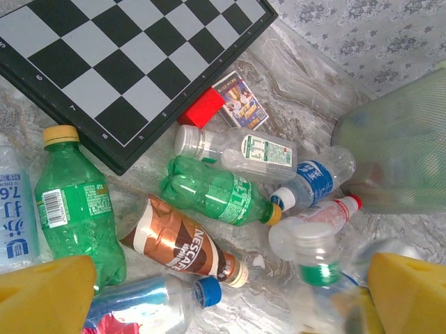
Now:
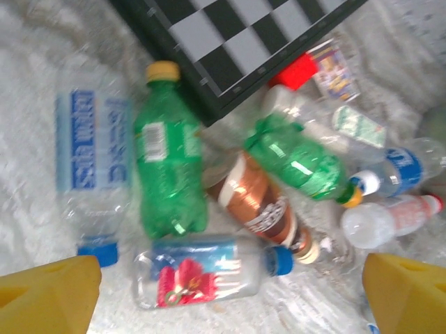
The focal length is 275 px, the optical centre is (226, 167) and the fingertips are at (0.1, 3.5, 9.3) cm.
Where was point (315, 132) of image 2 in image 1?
[226, 163]
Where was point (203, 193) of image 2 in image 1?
[119, 245]
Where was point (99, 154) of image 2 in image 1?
out of view
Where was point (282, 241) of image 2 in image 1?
[208, 272]
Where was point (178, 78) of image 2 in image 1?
[75, 139]
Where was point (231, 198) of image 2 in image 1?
[145, 245]
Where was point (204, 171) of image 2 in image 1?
[121, 220]
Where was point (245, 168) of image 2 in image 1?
[153, 215]
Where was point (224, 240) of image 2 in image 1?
[147, 286]
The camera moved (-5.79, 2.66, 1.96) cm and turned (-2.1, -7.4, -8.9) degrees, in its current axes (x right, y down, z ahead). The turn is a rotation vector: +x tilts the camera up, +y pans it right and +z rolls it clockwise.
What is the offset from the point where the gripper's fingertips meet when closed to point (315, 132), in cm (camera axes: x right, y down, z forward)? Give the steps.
In image 1: (226, 163)
Lens distortion: small
Corrected for the turn = (226, 163) rotated by (2.1, 7.4, 8.9) degrees = (263, 156)
Disparity in x = 263 − 315 = -52 px
Pixels from centre = 263 − 226 = 37 px
Depth = (focal length × move right − pixels from centre × move ahead) ÷ disparity = (275 × (-5.79) − 37 × 1.96) ÷ (-52) = (-1592.25 − 72.52) ÷ (-52) = -1664.77 ÷ (-52) = 32.0 cm
Right of the camera = (x − centre x) × depth ÷ focal length = (315 − 226) × 32.0 ÷ 275 = 10.4 cm
Down from the camera = (y − centre y) × depth ÷ focal length = (132 − 167) × 32.0 ÷ 275 = -4.1 cm
From the fingertips = (right, down, depth) − fingertips = (10.4, -4.1, 32.0) − (0.1, 3.5, 9.3) = (10.3, -7.6, 22.7) cm
Would the fingertips close on that exact spot? no
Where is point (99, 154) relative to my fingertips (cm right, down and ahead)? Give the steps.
In image 1: out of view, so can't triangulate
Depth by eye ≈ 21.3 cm
Right of the camera = (x − centre x) × depth ÷ focal length = (99 − 226) × 21.3 ÷ 275 = -9.8 cm
Down from the camera = (y − centre y) × depth ÷ focal length = (154 − 167) × 21.3 ÷ 275 = -1.0 cm
From the fingertips = (right, down, depth) − fingertips = (-9.8, -1.0, 21.3) − (0.1, 3.5, 9.3) = (-9.9, -4.5, 12.0) cm
Would the fingertips close on that exact spot? no
